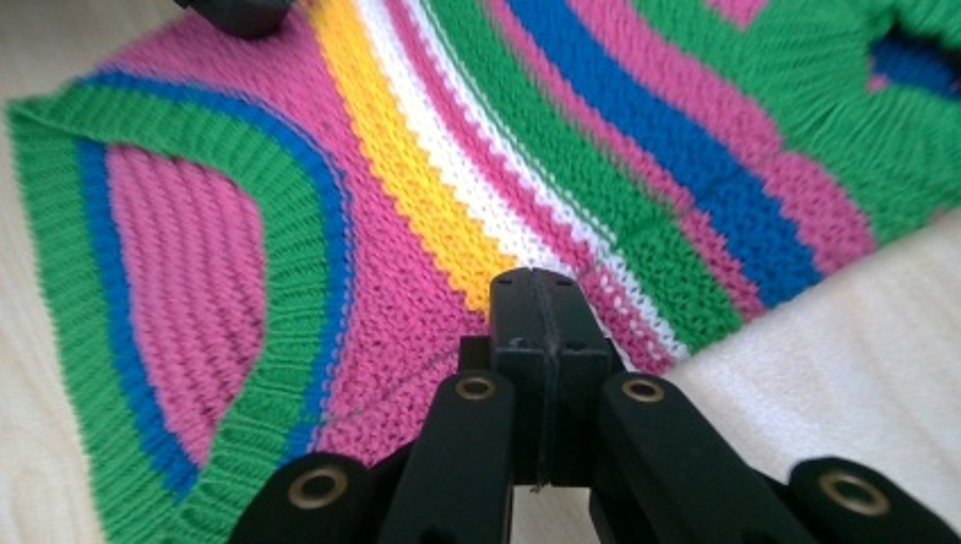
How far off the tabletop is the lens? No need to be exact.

5 inches.

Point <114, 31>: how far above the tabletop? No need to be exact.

0 inches.

